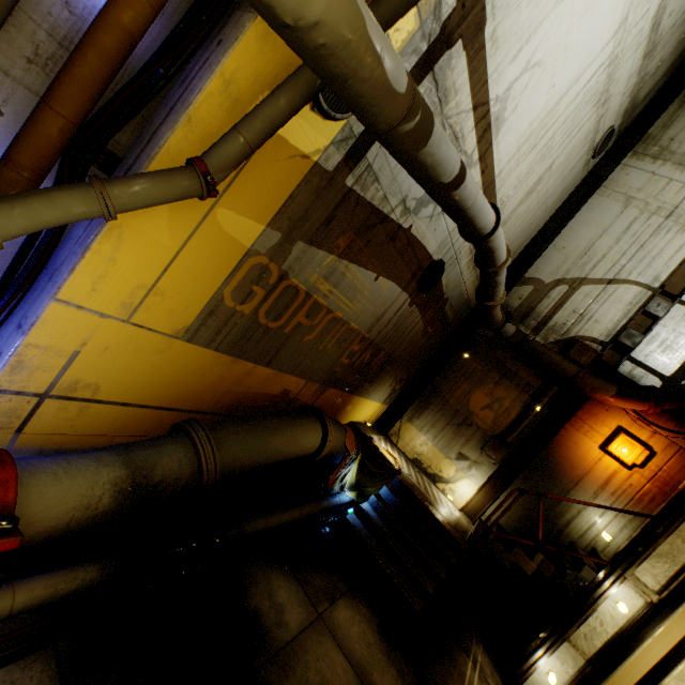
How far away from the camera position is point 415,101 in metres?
2.80

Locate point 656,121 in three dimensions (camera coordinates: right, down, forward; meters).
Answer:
(9.23, -6.49, 10.06)

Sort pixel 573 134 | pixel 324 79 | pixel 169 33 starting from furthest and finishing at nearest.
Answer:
pixel 573 134, pixel 169 33, pixel 324 79

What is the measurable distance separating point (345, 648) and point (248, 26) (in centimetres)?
698

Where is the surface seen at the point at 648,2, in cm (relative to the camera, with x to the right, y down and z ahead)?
(597, -664, 669)

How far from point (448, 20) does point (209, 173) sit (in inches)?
138

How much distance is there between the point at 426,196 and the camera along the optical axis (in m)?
5.71

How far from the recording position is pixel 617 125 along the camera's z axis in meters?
9.56

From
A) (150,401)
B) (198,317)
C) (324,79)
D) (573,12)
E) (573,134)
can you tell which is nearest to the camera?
(324,79)

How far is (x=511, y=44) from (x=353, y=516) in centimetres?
856

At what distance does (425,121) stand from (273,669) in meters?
5.74

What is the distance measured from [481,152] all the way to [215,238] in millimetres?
4957

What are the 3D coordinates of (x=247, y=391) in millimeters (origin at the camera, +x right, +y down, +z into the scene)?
(-1570, 807, 5676)

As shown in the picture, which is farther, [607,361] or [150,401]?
[607,361]

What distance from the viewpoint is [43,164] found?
250 centimetres

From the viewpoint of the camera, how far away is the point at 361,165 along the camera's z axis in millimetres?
4402

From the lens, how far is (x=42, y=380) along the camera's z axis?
3.38 metres

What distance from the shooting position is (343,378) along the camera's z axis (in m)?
7.71

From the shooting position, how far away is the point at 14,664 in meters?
2.50

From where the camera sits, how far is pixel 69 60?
2346 millimetres

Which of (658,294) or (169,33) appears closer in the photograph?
(169,33)

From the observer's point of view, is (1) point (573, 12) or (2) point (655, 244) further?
(2) point (655, 244)

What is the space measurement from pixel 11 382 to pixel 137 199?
2195 mm
